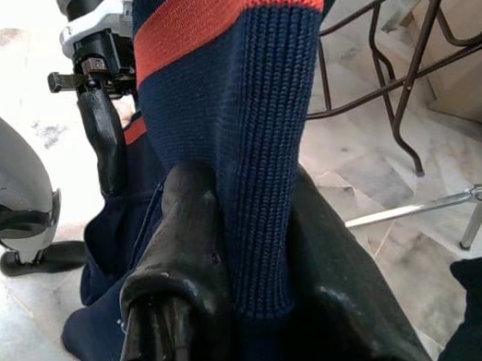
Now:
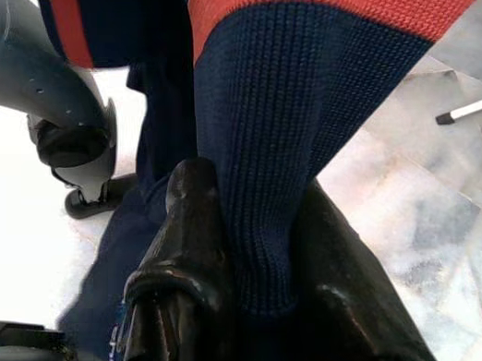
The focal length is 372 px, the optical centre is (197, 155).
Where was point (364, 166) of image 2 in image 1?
hidden
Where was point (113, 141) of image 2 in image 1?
[54, 220]
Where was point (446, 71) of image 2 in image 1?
[346, 187]
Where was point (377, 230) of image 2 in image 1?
hidden
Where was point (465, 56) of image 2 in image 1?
[362, 177]
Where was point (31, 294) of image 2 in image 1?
out of view
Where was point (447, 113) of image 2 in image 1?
[342, 222]
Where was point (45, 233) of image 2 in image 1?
out of view
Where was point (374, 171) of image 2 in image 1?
hidden
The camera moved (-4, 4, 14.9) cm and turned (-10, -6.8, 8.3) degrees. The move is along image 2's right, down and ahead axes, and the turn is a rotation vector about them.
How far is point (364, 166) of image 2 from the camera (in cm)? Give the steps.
In image 1: hidden, so can't triangulate
Depth: about 85.4 cm
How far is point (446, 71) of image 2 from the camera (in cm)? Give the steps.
In image 1: (346, 187)
Lens distortion: small
Corrected for the turn = (346, 187) rotated by (10, 6.8, -8.3) degrees = (399, 95)
Shift in x = 399 - 446 = -47 px
Pixels from centre = 399 - 197 = 202 px
Depth = (focal length * move right - pixels from centre * move ahead) / shift = (372 * (-4) - 202 * 14.9) / (-47) = (-1488 - 3009.8) / (-47) = -4497.8 / (-47) = 95.7 cm
